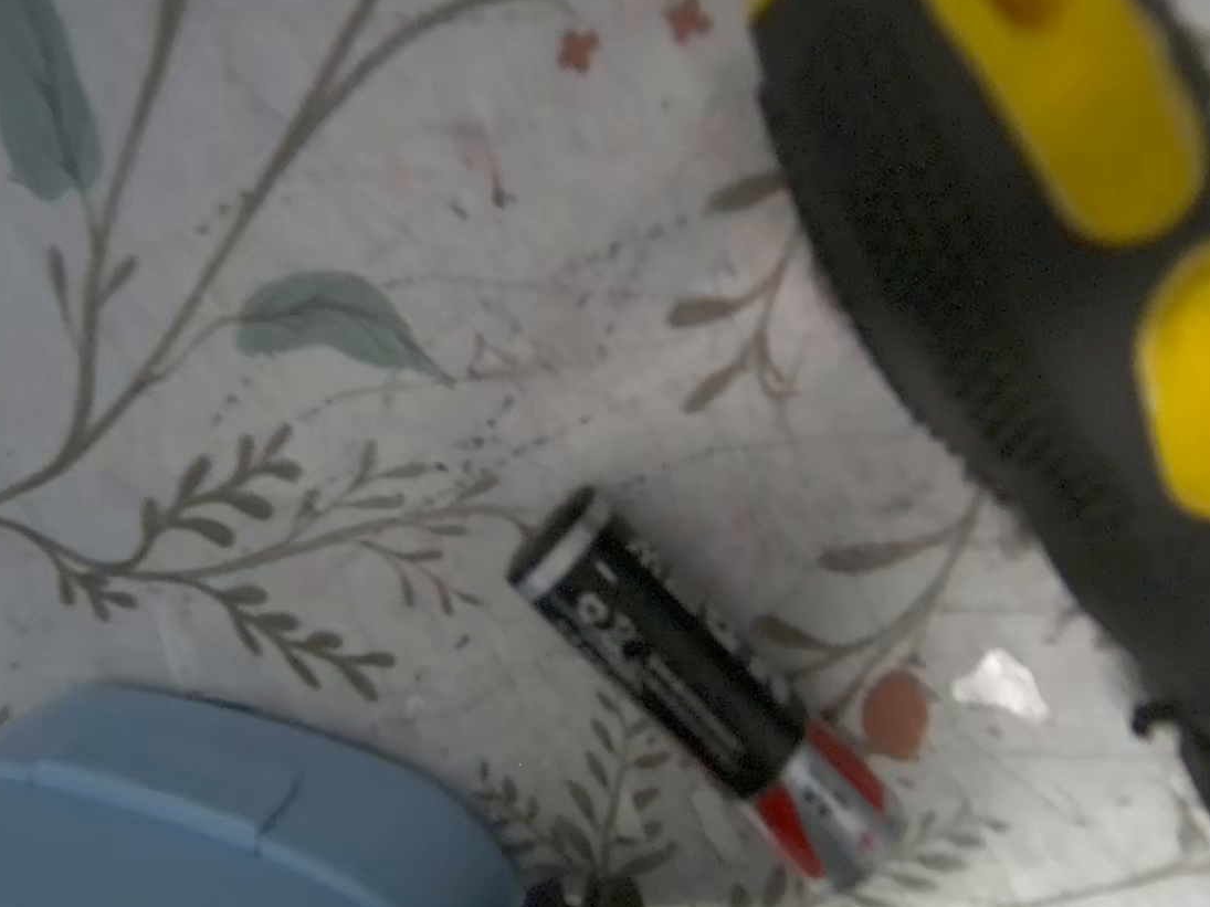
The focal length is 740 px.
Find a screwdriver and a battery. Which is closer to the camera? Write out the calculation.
Screwdriver: pixel (1018, 162), depth ≈ 4.5 cm
Battery: pixel (590, 572), depth ≈ 7.3 cm
Depths: 4.5 < 7.3
Closer: screwdriver
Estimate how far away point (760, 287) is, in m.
0.073
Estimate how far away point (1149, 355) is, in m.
0.048
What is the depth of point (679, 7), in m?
0.068
